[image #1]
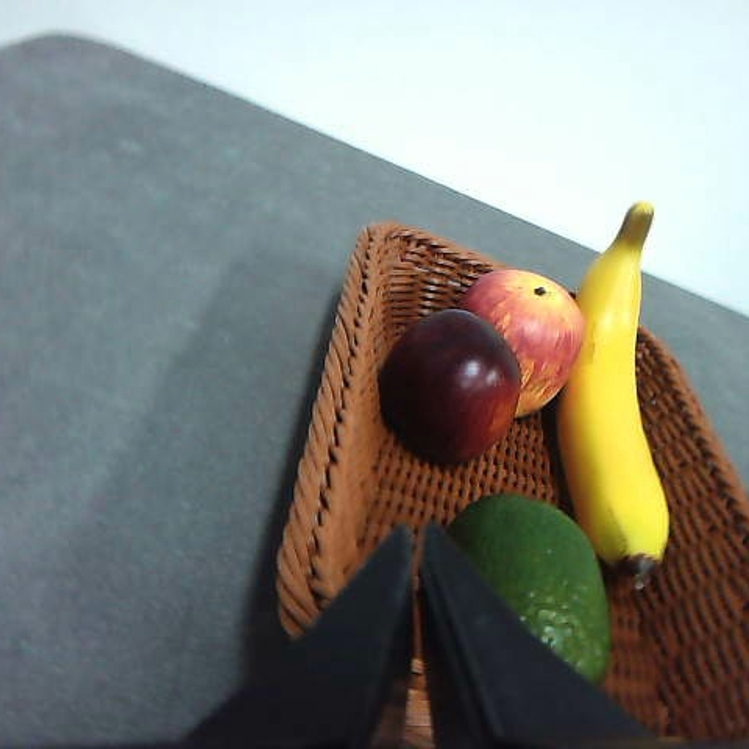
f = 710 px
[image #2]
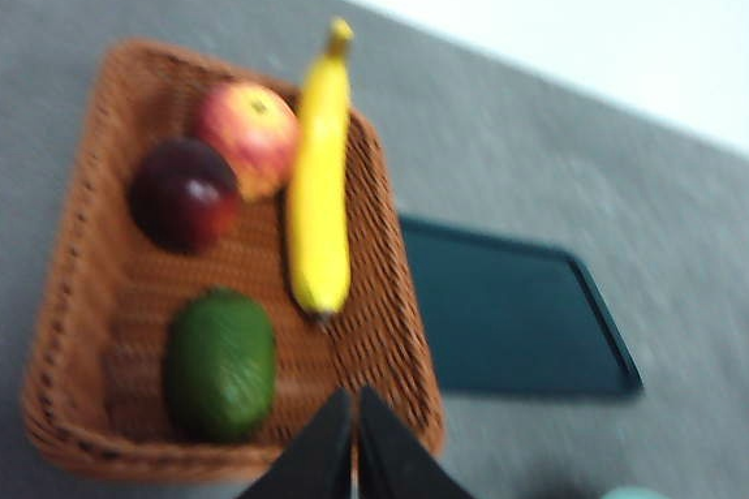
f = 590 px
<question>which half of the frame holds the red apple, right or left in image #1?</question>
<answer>right</answer>
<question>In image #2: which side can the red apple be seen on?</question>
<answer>left</answer>
